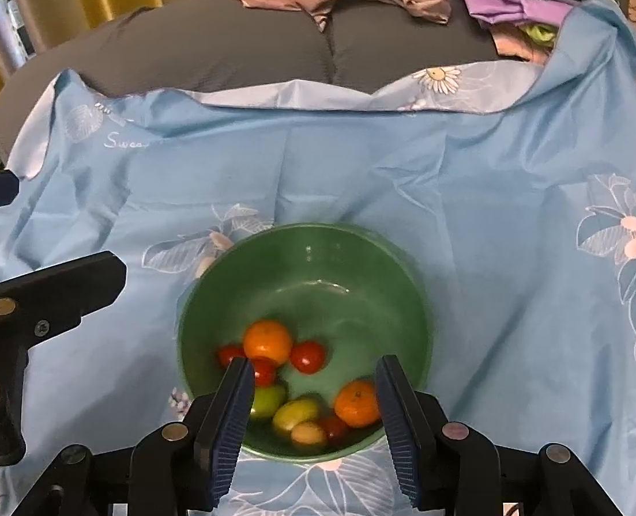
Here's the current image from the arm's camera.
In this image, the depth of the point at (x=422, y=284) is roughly 14.8 inches.
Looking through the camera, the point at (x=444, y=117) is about 19.2 inches away.
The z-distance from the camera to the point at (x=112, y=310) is 14.8 inches.
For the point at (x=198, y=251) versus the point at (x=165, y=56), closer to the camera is the point at (x=198, y=251).
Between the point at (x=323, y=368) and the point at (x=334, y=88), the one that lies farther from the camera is the point at (x=334, y=88).
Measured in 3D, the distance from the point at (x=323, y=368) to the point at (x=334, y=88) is 16.0 inches.
